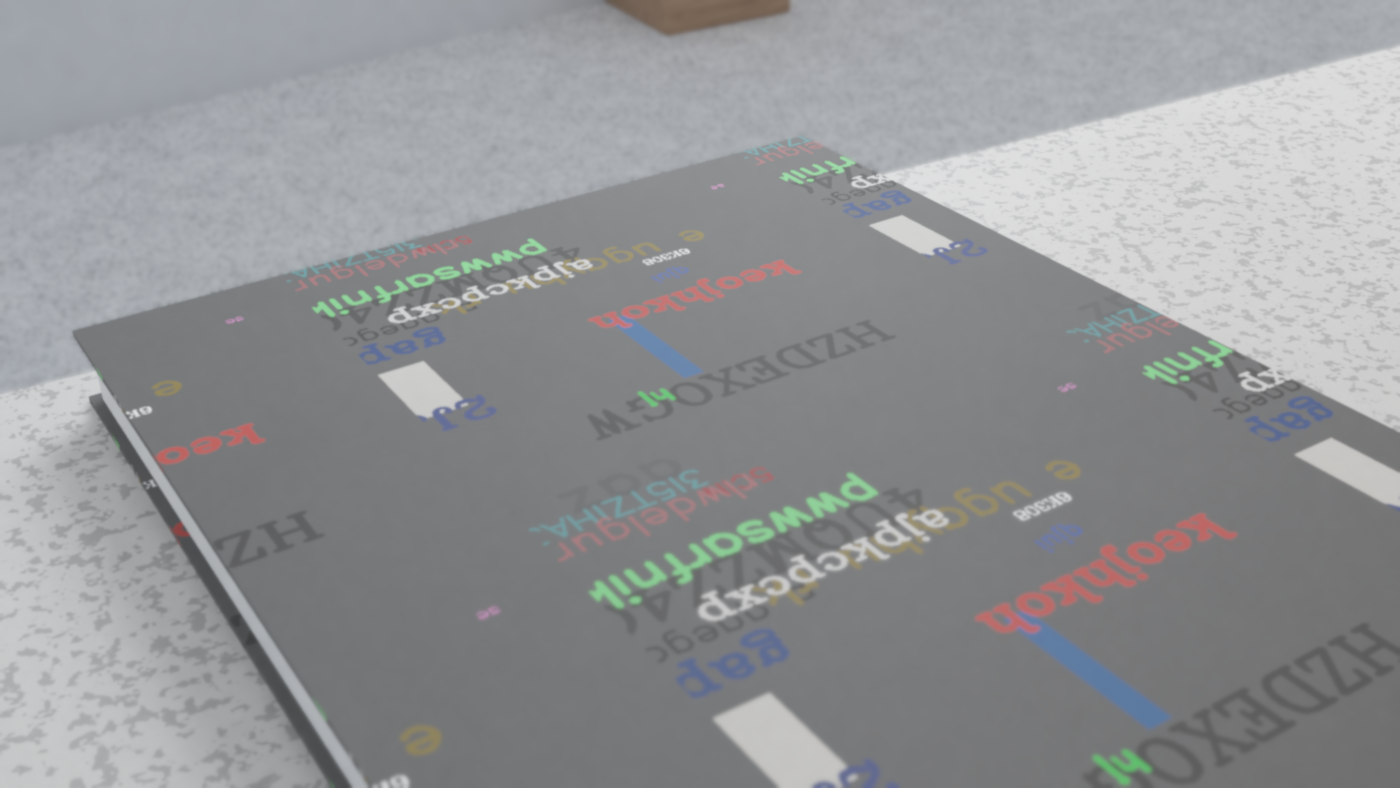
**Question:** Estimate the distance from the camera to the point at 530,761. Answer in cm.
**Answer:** 14.2 cm.

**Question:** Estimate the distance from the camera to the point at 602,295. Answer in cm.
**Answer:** 22.1 cm.

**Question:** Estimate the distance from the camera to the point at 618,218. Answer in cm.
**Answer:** 24.3 cm.

